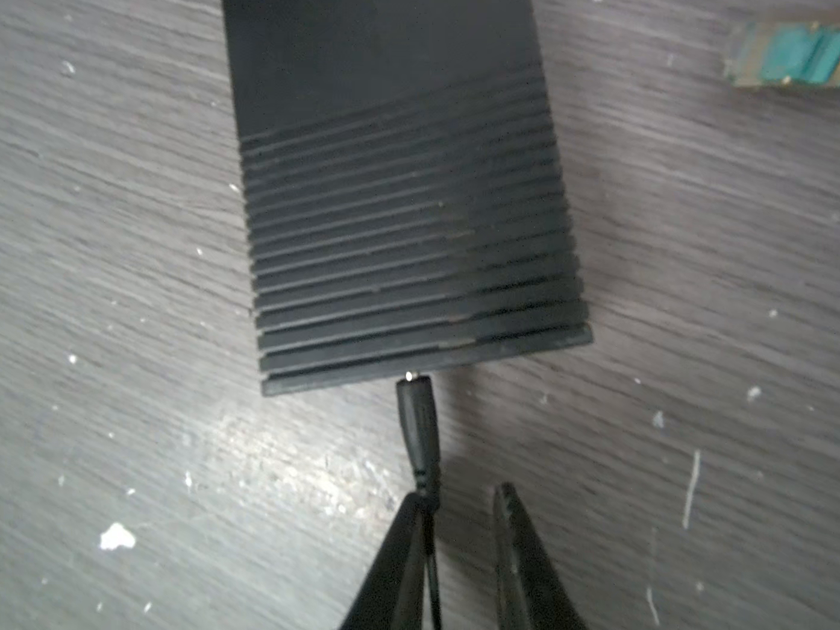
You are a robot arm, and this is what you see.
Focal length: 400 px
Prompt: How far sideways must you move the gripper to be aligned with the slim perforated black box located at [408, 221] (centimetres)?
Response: About 1.0 cm left, I think.

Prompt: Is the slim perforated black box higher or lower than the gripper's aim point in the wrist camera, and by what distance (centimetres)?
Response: That's 5.9 cm up, gripper frame.

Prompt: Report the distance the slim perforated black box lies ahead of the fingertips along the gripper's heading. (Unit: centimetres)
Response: 1.5 cm in the pointing direction.

